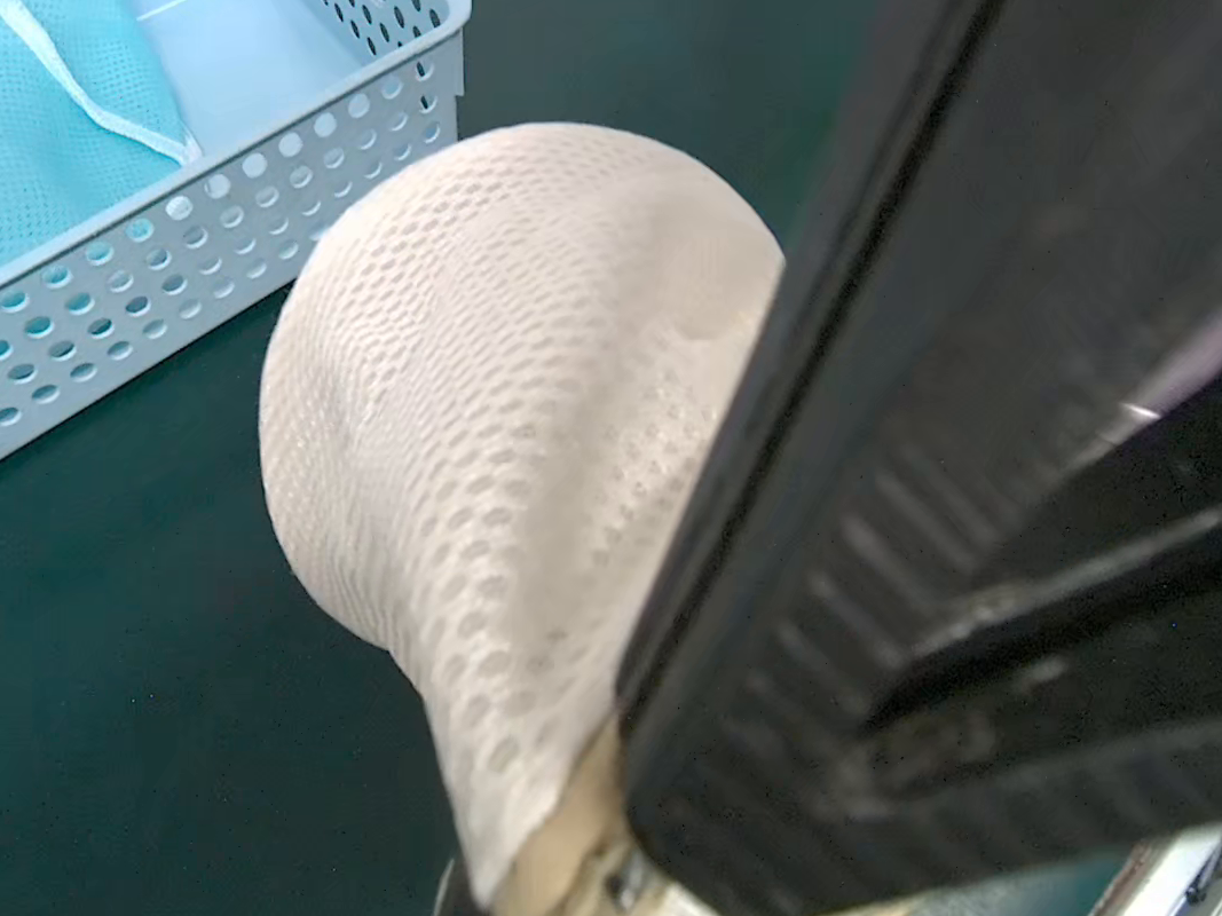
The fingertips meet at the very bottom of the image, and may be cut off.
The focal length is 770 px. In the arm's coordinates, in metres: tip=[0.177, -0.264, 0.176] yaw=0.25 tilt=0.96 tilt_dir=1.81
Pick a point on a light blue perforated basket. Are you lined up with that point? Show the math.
Light blue perforated basket: at (305, 40)
Where the gripper would land, going straight down: (524, 865)
Error right in the picture: about -0.112 m
Error up in the picture: about 0.350 m
Picture right, in the arm's axes = (cos(yaw), sin(yaw)) = (cos(0.25), sin(0.25)) = (0.969, 0.247)
Picture up, in the arm's axes = (-sin(yaw), cos(yaw)) = (-0.247, 0.969)
Move = error right * picture right + error up * picture up = -0.112 * (0.969, 0.247) + 0.350 * (-0.247, 0.969) = (-0.195, 0.311) m
Target = tip + move = (0.177, -0.264) + (-0.195, 0.311) = (-0.018, 0.047) m
Distance to move = sqrt((-0.195)^2 + 0.311^2) = 0.367 m
Lined up (within 0.02 m)? 0.367 >= 0.02, so no
